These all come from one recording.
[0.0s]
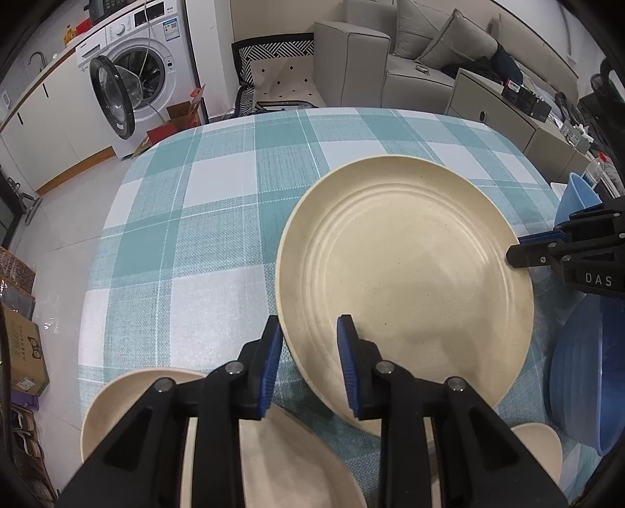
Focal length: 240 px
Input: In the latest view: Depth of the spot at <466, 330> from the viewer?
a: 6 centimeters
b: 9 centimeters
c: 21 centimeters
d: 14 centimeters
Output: d
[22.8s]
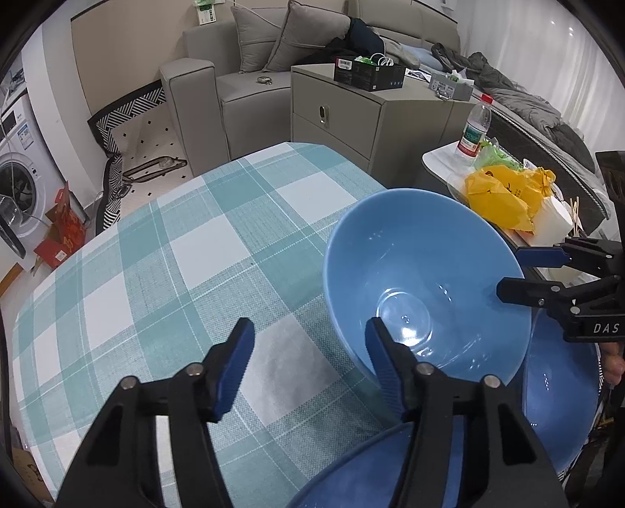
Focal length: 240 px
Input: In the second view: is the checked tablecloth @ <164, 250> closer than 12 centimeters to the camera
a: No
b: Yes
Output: a
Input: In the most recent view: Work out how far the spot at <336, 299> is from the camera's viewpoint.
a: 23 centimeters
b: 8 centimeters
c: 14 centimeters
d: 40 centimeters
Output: c
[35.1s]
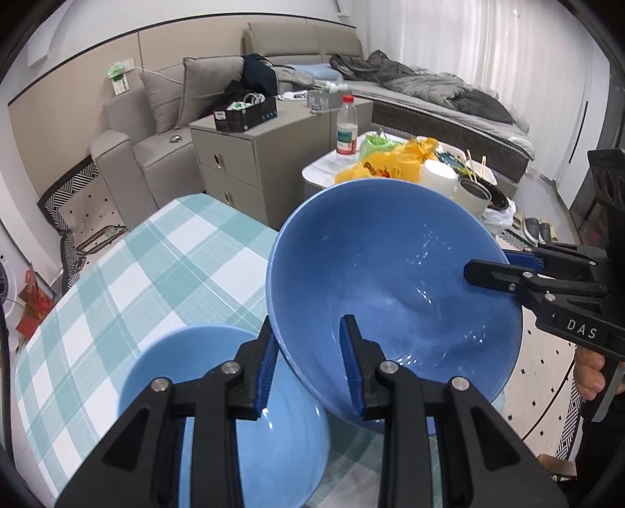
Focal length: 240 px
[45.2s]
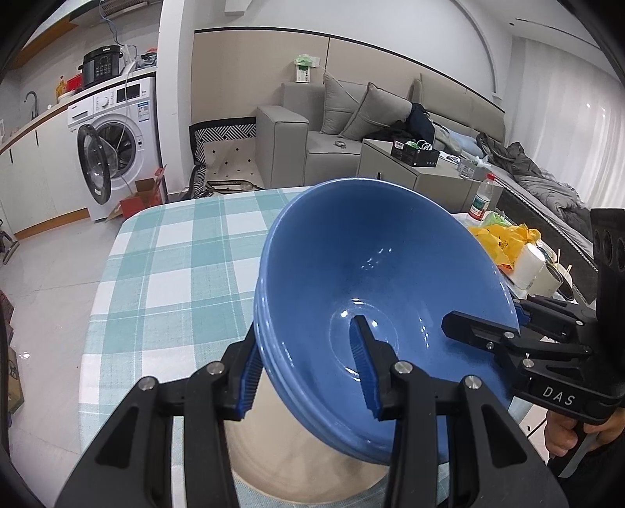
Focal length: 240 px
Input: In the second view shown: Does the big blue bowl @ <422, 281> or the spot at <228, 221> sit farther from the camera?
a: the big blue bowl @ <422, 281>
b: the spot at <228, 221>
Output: b
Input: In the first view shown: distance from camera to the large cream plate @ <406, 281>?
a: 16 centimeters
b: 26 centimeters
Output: a
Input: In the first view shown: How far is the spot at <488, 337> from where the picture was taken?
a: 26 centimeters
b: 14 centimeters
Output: b
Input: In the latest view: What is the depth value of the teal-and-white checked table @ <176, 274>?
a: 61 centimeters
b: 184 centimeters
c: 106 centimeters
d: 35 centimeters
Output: d
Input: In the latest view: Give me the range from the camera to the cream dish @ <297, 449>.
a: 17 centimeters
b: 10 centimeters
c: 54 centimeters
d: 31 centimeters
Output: a
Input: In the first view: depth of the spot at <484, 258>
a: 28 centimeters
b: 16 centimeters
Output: b
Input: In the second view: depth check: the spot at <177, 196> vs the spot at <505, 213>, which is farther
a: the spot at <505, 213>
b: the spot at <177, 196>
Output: a
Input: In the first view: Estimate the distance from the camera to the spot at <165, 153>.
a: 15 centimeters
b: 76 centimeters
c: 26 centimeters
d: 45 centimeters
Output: c
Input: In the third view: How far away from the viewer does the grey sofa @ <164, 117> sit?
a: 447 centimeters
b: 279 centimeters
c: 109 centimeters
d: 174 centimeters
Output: c
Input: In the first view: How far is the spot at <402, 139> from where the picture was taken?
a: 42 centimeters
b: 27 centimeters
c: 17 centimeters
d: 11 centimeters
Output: b
